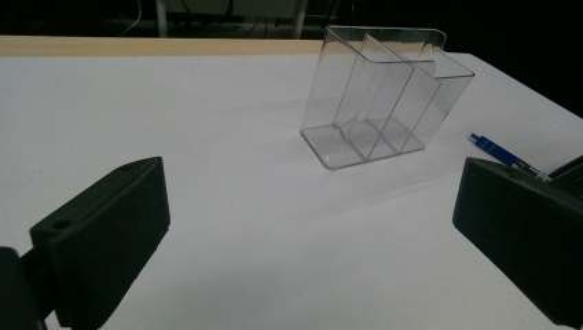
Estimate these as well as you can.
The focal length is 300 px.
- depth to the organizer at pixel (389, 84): 21.2 cm
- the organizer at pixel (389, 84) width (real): 13.2 cm
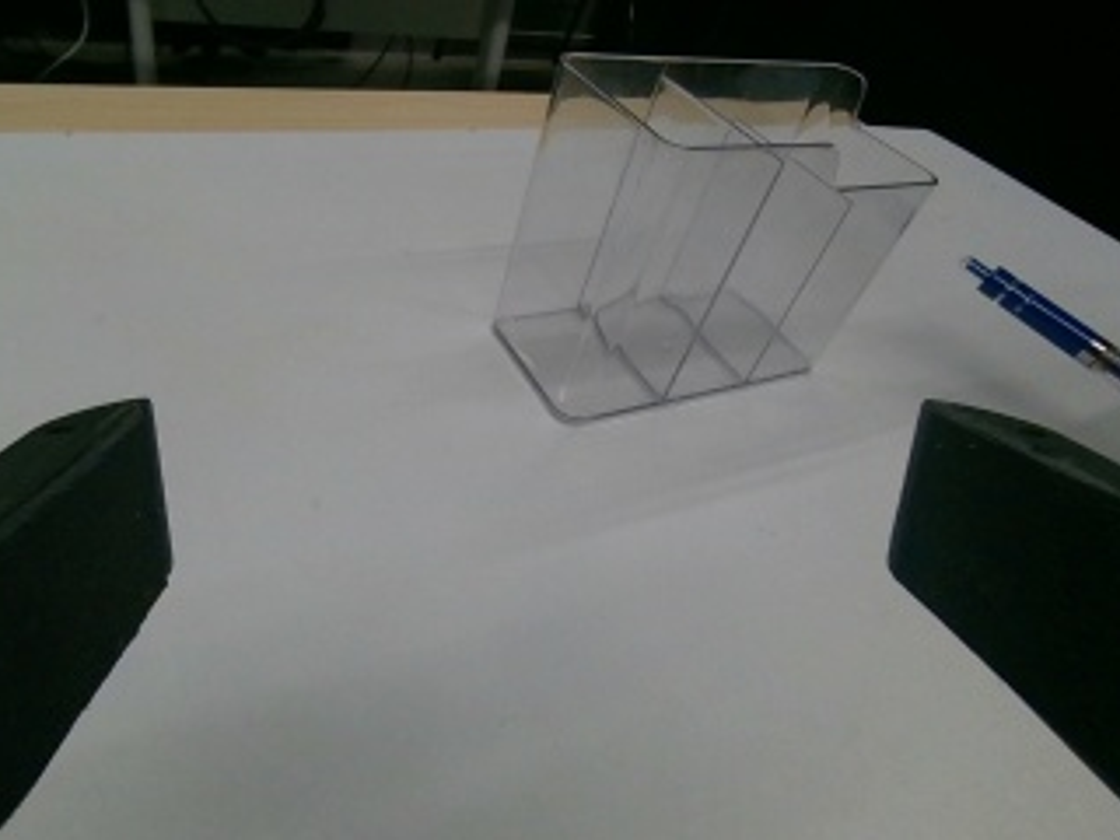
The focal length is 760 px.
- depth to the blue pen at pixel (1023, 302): 29.7 cm
